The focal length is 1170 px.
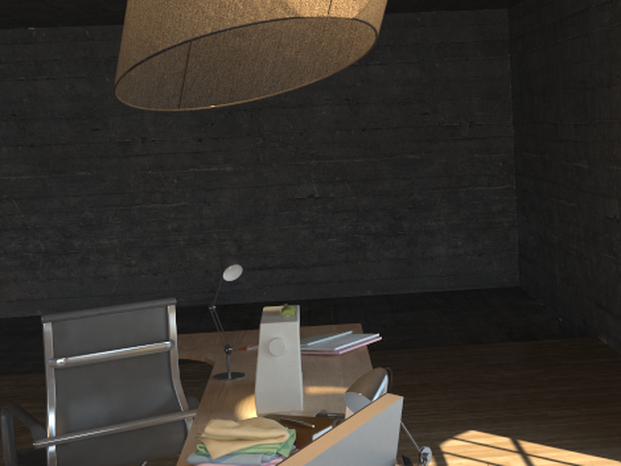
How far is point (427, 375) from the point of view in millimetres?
7060

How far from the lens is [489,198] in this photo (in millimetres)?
10781

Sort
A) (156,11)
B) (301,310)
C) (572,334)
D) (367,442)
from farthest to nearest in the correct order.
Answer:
(301,310) → (572,334) → (367,442) → (156,11)

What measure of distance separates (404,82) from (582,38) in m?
3.04

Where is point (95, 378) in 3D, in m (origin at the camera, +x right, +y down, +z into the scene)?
(-0.68, 0.46, 3.82)

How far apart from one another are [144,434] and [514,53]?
287 inches

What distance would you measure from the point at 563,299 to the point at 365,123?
109 inches

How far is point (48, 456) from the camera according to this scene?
3707 millimetres

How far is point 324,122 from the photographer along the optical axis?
10709mm

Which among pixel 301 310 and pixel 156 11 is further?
pixel 301 310

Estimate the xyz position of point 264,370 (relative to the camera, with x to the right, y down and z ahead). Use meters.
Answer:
(-0.13, 0.39, 3.41)

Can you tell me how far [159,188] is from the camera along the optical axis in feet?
35.3

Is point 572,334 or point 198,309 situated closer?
point 572,334

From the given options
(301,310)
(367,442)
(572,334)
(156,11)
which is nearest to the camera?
(156,11)

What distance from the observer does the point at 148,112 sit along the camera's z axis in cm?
1070

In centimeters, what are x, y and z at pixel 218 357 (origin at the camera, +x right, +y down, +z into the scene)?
(-33, 45, 429)

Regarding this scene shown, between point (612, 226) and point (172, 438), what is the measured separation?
4.20 metres

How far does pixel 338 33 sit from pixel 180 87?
10.8 inches

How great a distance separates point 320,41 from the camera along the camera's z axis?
6.23ft

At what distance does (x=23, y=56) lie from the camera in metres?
10.6

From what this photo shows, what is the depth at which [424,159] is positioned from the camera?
35.3ft

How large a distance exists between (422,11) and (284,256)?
8.47 ft
